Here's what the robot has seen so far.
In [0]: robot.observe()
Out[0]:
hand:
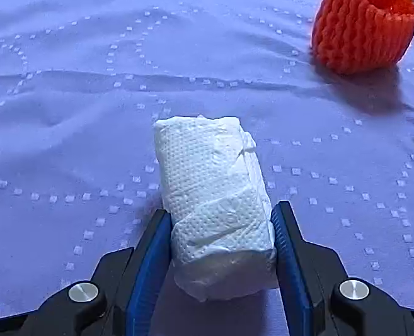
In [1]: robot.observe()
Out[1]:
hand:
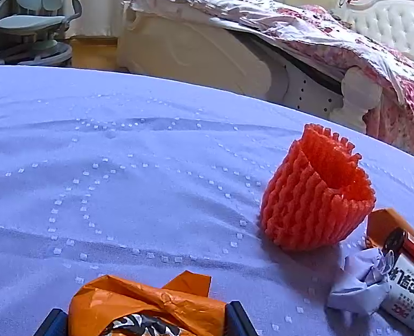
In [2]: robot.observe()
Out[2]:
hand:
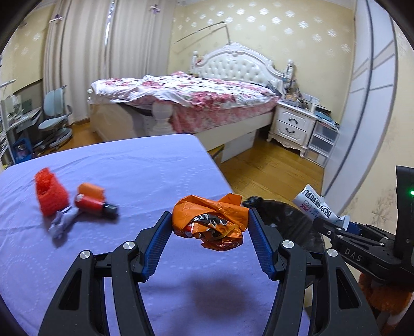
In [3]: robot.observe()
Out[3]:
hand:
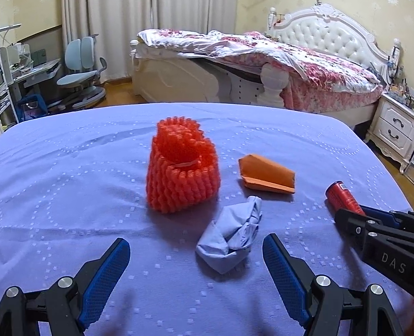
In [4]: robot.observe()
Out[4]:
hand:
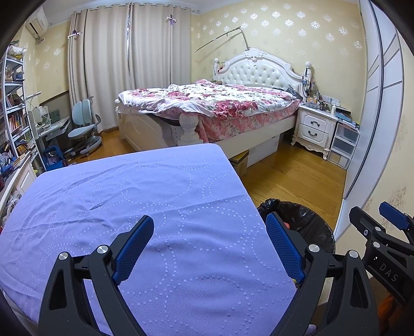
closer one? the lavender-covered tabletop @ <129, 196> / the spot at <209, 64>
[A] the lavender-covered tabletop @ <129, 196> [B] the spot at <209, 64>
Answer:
A
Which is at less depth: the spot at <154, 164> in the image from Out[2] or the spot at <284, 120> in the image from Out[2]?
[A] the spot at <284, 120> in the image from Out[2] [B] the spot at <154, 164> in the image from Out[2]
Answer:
B
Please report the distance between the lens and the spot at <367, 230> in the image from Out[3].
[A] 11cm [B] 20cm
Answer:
A
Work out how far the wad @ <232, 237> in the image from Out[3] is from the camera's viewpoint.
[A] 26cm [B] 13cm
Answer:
B
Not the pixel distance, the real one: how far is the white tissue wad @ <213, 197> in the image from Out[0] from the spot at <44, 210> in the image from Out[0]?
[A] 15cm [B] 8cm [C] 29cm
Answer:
B
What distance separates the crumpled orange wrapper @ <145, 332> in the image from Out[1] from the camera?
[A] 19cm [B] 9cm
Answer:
B
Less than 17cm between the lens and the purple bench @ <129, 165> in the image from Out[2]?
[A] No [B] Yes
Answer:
A
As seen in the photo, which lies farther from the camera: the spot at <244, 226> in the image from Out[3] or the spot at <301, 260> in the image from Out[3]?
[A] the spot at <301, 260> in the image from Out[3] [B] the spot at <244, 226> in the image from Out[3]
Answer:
B
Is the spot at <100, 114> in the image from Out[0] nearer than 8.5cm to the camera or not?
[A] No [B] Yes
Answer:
A
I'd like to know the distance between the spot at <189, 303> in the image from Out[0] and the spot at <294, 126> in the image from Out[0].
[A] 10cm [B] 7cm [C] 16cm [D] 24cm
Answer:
A
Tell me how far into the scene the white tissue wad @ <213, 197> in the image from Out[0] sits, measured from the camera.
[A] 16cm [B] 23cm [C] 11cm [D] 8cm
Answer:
C
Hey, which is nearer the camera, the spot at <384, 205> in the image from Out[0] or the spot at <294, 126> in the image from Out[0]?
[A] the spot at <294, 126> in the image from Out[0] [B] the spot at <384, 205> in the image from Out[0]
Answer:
B
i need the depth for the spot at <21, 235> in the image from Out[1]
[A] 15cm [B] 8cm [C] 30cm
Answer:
A
